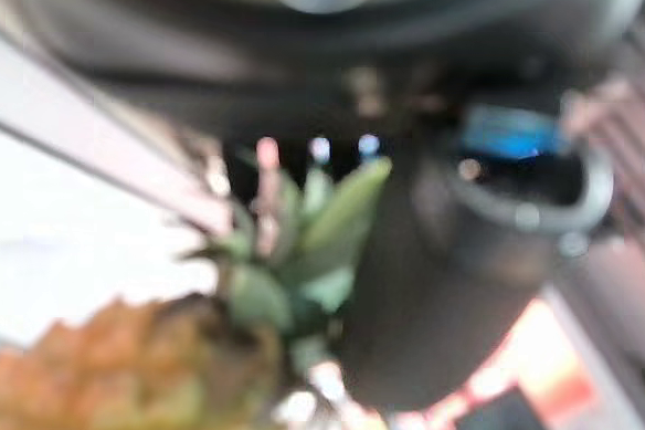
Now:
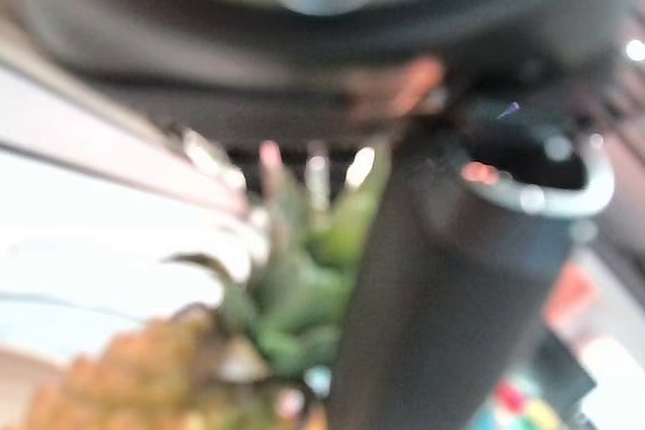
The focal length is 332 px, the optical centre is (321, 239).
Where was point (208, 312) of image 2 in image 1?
moved
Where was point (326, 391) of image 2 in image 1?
on the gripper
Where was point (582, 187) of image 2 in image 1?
on the gripper
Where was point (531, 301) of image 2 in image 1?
on the gripper
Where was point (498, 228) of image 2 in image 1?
on the gripper
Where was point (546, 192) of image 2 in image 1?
on the gripper
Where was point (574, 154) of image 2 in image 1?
on the gripper
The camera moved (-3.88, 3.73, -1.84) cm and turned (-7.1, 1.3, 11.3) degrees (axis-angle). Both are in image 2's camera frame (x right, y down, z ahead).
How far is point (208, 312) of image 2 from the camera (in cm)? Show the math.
In image 1: it moved, so can't triangulate
Estimated depth: about 8.6 cm
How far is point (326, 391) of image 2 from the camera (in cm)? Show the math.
In image 1: it moves with the camera, so can't triangulate
Estimated depth: about 8.2 cm
